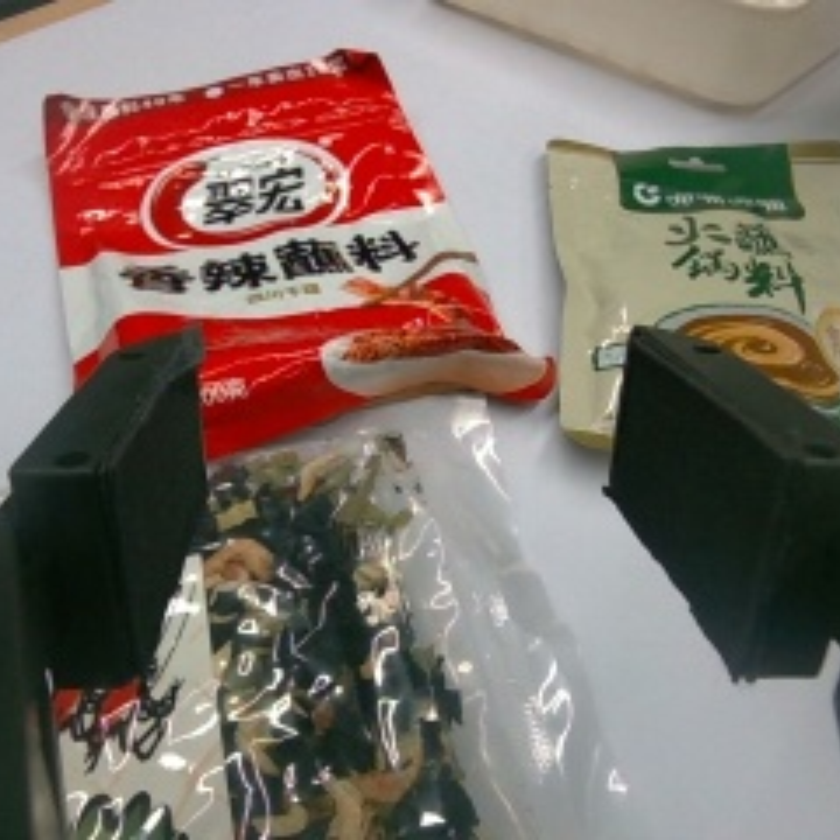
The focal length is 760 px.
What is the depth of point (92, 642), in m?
0.080
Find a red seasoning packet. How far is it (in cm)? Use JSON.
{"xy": [278, 246], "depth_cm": 29.1}
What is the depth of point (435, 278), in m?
0.269
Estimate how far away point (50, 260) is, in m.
0.297
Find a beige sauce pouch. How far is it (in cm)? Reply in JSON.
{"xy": [743, 292], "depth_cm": 26.3}
